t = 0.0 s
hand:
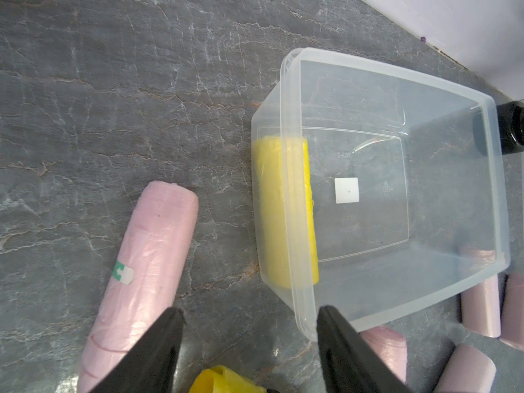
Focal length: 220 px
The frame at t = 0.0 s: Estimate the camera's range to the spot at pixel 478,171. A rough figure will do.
I'd estimate 29 cm.
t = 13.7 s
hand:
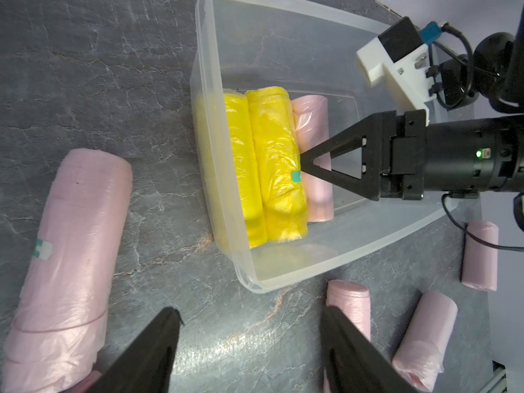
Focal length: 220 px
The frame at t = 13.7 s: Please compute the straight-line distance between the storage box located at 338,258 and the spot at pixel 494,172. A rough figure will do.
Somewhere around 12 cm.
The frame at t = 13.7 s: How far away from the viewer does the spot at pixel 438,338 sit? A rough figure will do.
Depth: 35 cm.
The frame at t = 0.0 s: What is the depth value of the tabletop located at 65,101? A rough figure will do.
I'd estimate 16 cm.
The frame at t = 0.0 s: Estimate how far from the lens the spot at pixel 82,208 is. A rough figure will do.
That's 17 cm.
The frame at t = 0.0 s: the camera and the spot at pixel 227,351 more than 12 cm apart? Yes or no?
Yes
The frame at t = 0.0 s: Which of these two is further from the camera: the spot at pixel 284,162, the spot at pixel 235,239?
The spot at pixel 235,239.
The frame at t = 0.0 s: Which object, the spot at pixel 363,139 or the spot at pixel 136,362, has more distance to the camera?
the spot at pixel 363,139
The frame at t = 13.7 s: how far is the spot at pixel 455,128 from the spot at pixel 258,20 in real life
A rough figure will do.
Somewhere around 17 cm.
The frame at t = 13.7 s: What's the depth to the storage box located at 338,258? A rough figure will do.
Looks like 19 cm.
